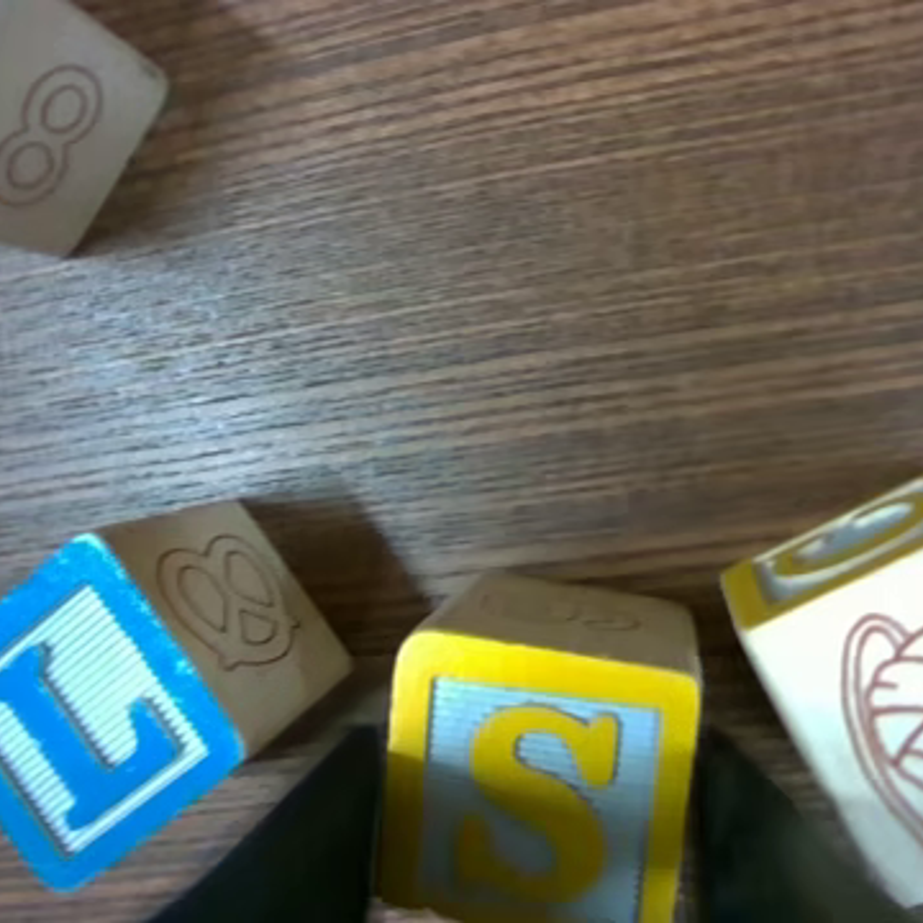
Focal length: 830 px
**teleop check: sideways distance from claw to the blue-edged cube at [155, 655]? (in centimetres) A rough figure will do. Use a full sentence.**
The sideways correction needed to align the end effector with the blue-edged cube at [155, 655] is 4 cm left.

